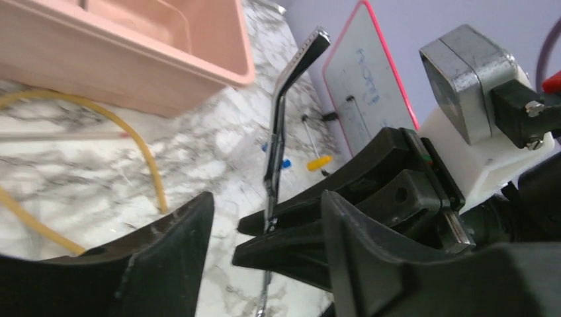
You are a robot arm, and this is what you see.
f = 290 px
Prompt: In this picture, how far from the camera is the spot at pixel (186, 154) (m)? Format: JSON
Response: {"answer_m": 0.409}

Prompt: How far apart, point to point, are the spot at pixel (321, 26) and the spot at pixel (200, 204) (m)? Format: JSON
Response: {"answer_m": 0.814}

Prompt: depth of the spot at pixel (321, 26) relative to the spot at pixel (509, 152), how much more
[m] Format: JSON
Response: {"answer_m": 0.689}

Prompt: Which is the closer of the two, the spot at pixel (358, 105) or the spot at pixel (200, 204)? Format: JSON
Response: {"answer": "spot at pixel (200, 204)"}

